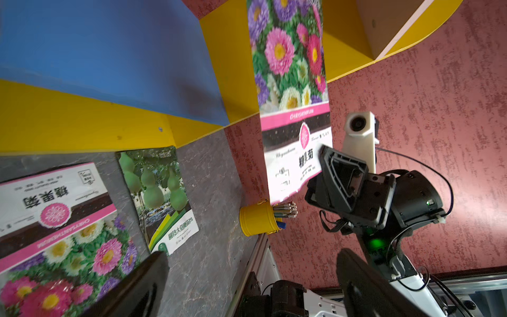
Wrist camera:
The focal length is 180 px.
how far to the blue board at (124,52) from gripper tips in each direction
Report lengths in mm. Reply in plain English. About 110 millimetres to the left, 94 millimetres up and 114 millimetres forward.
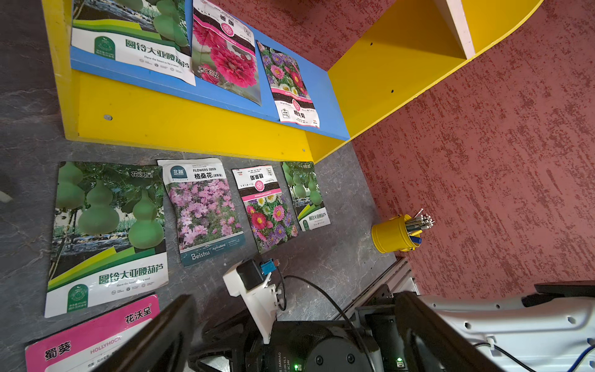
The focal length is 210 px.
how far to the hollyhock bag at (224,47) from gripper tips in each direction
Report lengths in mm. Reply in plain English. About 115 millimetres to the left, 121 millimetres up and 333 millimetres forward.
